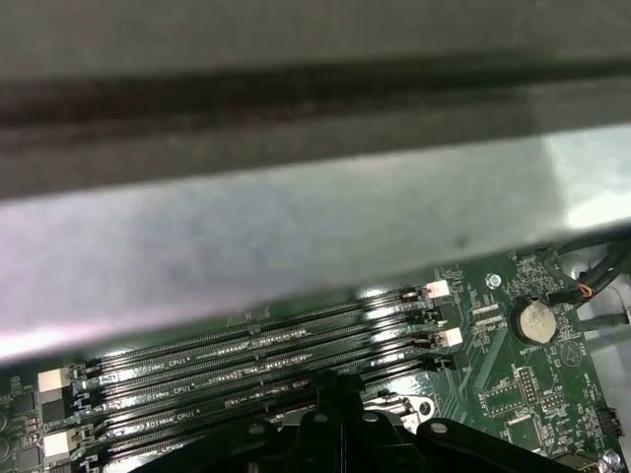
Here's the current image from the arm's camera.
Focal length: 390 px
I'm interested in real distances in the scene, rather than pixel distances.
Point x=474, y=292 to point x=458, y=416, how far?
5.8 centimetres

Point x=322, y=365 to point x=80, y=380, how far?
9.3 centimetres

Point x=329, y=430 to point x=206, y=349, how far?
7.3 centimetres

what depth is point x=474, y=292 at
19.2 centimetres

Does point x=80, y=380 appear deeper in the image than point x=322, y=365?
no

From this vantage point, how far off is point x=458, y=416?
17.7 centimetres

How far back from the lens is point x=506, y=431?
18.1 centimetres

